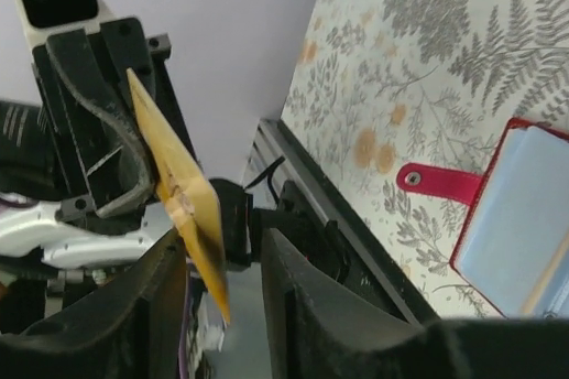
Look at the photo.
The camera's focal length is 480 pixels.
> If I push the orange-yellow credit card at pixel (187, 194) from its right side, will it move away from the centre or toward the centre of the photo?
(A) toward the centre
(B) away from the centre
B
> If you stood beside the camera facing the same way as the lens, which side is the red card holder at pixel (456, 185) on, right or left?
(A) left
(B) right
B
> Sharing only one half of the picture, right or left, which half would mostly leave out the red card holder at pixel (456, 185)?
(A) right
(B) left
B
